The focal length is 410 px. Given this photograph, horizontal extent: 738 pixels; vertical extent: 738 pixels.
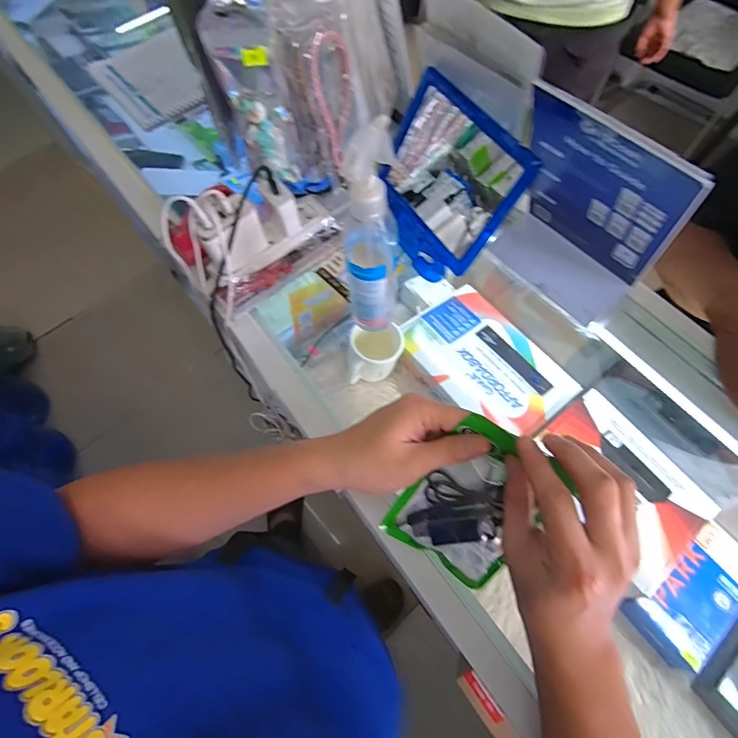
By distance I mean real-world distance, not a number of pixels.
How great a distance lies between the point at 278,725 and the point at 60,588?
156mm

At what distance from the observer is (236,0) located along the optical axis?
351 mm

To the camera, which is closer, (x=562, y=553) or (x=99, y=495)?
(x=562, y=553)

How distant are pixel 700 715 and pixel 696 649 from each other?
0.246ft

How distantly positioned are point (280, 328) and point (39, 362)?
1.455m

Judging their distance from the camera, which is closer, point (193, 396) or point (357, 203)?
point (357, 203)

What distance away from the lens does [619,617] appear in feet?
1.733

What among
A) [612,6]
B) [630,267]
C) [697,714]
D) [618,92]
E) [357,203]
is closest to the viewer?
[357,203]

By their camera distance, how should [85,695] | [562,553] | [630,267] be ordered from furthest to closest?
[630,267] > [562,553] > [85,695]

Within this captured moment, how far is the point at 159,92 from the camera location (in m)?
0.649

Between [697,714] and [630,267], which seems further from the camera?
[697,714]

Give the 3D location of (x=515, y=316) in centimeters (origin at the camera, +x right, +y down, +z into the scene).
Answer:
(25.5, -9.2, 70.9)

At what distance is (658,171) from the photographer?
29.6 centimetres

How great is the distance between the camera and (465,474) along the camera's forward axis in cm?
32.6

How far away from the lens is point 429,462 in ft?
1.008

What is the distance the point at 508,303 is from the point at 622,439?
10.95 inches

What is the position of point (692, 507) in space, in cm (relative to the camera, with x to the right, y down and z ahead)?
(43.4, 18.5, 54.9)

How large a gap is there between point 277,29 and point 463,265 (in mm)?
278

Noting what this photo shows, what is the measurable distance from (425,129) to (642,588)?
0.633 metres

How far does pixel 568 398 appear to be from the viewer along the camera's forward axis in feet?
2.096

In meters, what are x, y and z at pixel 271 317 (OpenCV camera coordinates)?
(-0.168, -0.088, 0.704)

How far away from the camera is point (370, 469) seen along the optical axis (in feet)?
1.015

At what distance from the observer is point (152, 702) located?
20.8 cm
